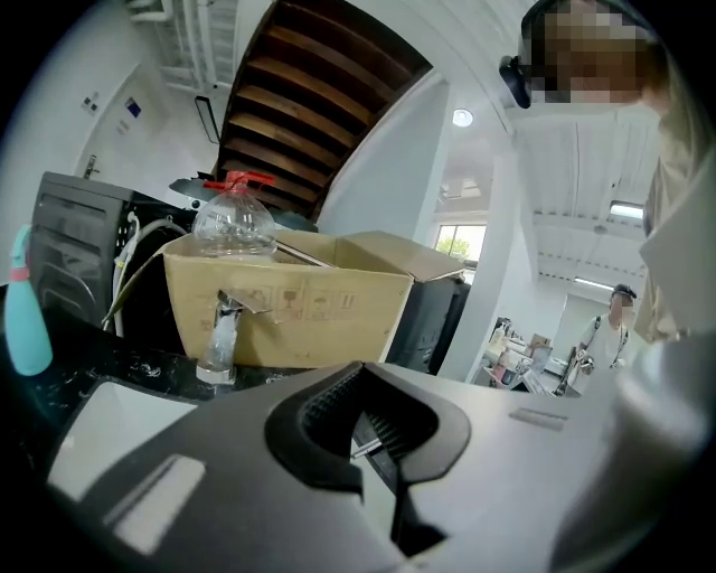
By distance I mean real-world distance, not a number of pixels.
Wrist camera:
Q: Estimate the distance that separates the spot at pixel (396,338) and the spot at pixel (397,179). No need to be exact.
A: around 99 cm
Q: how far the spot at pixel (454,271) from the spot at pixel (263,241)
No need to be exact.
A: around 58 cm
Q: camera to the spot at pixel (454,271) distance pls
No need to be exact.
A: around 49 cm
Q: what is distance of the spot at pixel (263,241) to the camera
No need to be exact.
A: around 43 cm
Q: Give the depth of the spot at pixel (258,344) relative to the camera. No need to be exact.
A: around 31 cm
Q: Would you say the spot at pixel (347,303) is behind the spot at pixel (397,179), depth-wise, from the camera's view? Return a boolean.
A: false
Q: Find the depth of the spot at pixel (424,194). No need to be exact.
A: around 74 cm
